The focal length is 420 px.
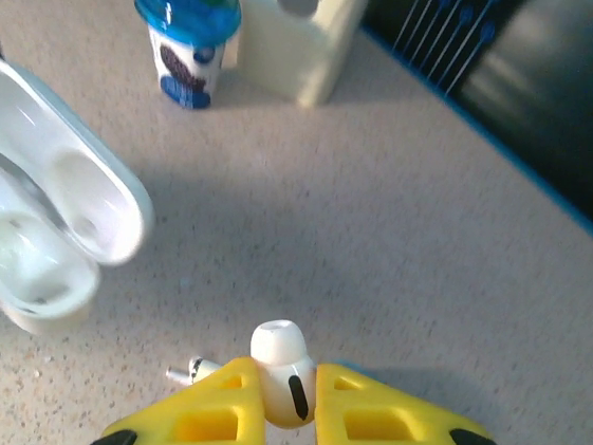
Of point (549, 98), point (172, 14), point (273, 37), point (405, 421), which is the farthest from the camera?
point (549, 98)

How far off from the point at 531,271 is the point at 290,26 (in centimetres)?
35.2

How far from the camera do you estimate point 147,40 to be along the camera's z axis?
49.8 centimetres

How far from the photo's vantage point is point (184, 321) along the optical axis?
0.32m

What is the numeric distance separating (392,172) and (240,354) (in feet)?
0.87

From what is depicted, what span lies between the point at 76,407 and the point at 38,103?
0.801 ft

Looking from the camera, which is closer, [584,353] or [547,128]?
[584,353]

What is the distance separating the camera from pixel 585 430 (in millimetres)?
344

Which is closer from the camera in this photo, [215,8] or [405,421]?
[405,421]

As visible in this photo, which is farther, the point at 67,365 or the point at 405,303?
the point at 405,303

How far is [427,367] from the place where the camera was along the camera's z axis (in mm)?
343

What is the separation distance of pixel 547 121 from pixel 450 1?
196 millimetres

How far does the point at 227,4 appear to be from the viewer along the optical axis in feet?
1.28

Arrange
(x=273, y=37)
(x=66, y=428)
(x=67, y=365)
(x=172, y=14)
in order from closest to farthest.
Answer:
(x=66, y=428)
(x=67, y=365)
(x=172, y=14)
(x=273, y=37)

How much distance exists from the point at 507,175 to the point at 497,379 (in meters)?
0.26

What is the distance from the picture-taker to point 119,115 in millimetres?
420

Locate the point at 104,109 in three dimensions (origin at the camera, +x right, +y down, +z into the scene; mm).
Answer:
(-198, -116, 421)

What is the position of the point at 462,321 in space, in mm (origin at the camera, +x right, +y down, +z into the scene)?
(150, 90, 376)

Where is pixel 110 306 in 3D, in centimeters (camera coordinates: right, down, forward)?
(-14.3, 6.4, 31.1)

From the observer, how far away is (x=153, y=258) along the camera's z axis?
34.1cm

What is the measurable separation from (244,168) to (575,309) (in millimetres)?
360

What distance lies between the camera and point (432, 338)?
1.180 ft

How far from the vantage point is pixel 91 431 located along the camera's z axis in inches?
10.30
